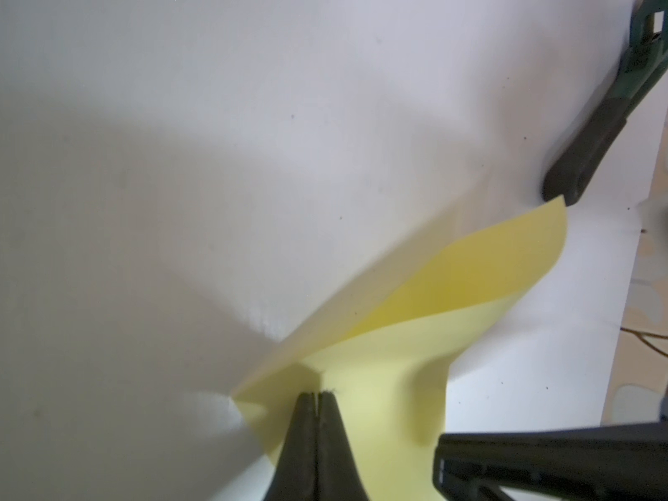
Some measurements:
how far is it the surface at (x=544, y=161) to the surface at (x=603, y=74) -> Roughly 112 millimeters in a straight line.
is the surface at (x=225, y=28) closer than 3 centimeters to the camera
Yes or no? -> No
